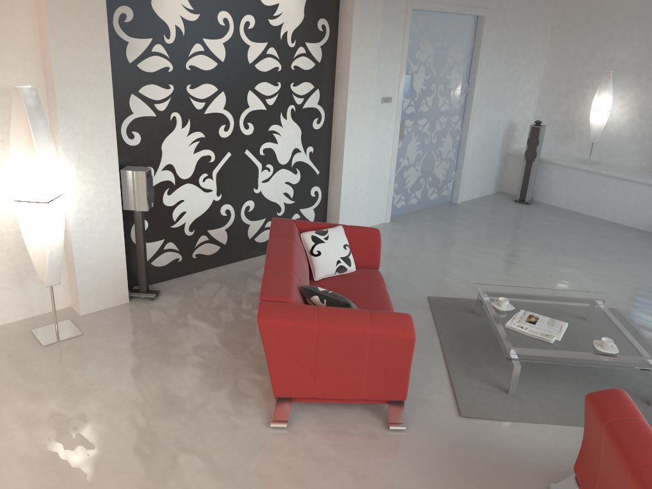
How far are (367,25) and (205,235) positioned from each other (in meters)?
2.59

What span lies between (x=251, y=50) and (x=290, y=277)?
2415 mm

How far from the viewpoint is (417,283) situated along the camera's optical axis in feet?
17.7

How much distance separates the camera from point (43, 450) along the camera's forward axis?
10.1 feet

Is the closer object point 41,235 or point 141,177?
point 41,235

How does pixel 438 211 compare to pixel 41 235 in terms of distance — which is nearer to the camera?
pixel 41 235

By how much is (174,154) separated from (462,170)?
4399mm

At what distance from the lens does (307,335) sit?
322 centimetres

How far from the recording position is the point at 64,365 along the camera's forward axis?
3.83m

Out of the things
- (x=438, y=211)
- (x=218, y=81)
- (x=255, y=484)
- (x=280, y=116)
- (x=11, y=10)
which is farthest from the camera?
(x=438, y=211)

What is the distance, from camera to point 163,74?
4.52 m

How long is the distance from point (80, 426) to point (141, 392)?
1.39ft

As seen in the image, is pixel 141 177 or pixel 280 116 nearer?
pixel 141 177

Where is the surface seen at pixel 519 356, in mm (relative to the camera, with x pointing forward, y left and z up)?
(3719, -1277, -736)

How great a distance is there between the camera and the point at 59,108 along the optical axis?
12.8ft

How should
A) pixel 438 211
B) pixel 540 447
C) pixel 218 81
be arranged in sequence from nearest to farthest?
pixel 540 447, pixel 218 81, pixel 438 211

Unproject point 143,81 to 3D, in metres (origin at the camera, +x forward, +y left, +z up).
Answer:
(4.43, 1.43, 1.28)

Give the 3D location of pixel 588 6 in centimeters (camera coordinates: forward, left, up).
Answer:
(786, -365, 331)

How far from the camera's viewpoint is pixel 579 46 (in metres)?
8.05

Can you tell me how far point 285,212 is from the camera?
231 inches

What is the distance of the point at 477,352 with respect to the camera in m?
4.27

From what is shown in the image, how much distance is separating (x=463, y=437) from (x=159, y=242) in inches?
119

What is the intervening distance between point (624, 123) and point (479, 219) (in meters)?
2.57
